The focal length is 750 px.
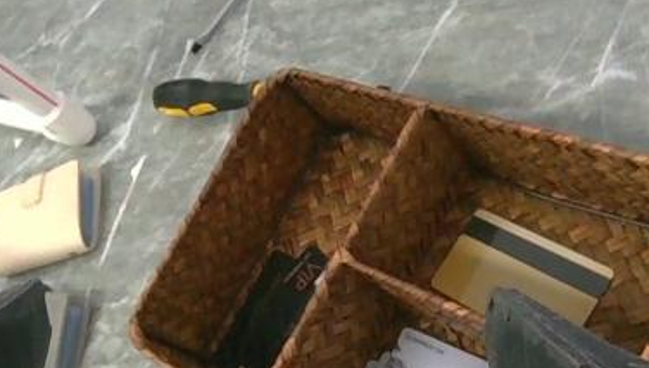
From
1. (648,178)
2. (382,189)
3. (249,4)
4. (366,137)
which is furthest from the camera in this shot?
(249,4)

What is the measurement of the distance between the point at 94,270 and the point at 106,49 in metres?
0.23

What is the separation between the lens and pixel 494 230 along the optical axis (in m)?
0.43

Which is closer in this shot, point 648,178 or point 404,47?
point 648,178

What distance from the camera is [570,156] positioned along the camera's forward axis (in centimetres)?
36.6

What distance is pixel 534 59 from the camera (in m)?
0.47

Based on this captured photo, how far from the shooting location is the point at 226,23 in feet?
2.08

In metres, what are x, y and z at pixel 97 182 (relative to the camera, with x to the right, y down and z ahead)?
(-0.189, -0.001, 0.615)

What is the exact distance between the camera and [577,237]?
40.8 centimetres

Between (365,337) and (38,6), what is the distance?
58.1 cm

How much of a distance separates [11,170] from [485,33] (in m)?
0.46

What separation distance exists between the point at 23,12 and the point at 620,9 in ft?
2.06

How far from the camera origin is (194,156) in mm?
583

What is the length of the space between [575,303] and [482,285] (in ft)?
0.17

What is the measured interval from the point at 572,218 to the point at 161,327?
0.807 ft

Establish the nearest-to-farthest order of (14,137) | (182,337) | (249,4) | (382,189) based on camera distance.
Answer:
1. (382,189)
2. (182,337)
3. (249,4)
4. (14,137)

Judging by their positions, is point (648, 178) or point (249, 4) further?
point (249, 4)

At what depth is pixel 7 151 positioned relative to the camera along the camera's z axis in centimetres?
71.2

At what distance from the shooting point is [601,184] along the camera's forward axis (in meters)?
0.38

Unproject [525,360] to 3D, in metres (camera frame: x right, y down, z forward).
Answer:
(0.033, 0.029, 0.123)

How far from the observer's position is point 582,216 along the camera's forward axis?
1.352 feet

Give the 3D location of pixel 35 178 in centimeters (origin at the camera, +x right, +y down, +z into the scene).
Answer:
(-24.5, -0.4, 62.4)

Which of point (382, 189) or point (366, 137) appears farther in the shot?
point (366, 137)
